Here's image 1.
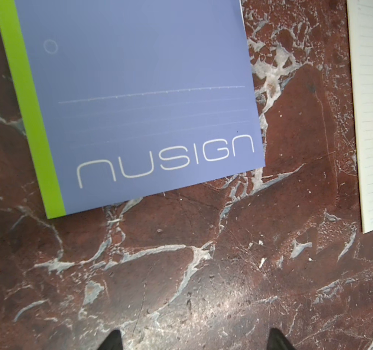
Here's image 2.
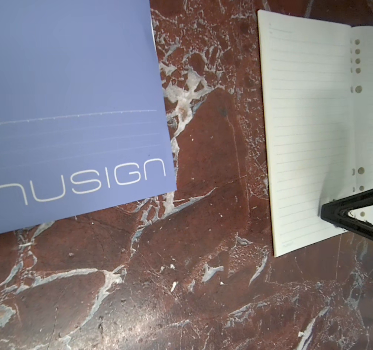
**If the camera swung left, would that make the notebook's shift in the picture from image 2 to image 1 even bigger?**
yes

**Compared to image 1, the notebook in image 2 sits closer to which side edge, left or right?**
left

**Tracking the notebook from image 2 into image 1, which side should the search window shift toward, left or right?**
right

